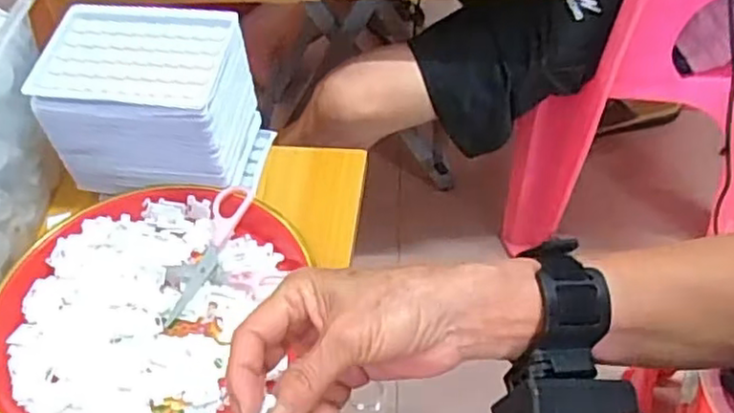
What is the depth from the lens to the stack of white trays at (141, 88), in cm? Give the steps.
Edge pixels: (22, 92), (255, 92)
Actual span across the line of sight ≈ 17.6 cm
Apparent span = 255 - 22 = 233 px
Focal length ≈ 670 px
Distance = focal length × actual span / apparent span = 670 × 17.6 / 233 = 50.6 cm
